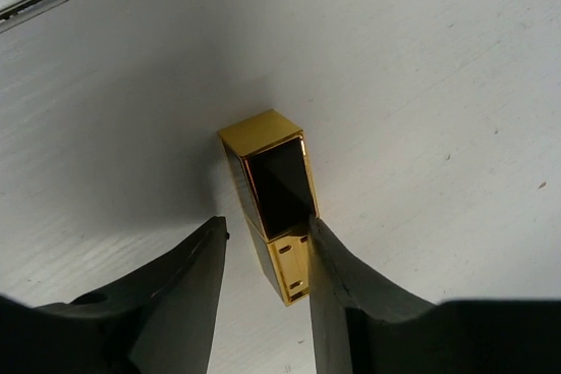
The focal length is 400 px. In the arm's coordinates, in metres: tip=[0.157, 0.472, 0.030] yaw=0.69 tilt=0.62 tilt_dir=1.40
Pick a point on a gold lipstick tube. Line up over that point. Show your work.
Gold lipstick tube: at (272, 176)
Going straight down, the gripper lands at: (264, 225)
Gap right in the picture ≈ 0.000 m
Gap up in the picture ≈ 0.025 m
Picture right, in the arm's axes = (cos(yaw), sin(yaw)) = (cos(0.69), sin(0.69)) = (0.771, 0.637)
Picture up, in the arm's axes = (-sin(yaw), cos(yaw)) = (-0.637, 0.771)
Move = gap right * picture right + gap up * picture up = 0.000 * (0.771, 0.637) + 0.025 * (-0.637, 0.771) = (-0.016, 0.019) m
New position = tip + move = (0.157, 0.472) + (-0.016, 0.019) = (0.141, 0.491) m
Distance to move = sqrt((-0.016)^2 + 0.019^2) = 0.025 m
Already lined up (within 0.02 m)? 0.025 >= 0.02, so no
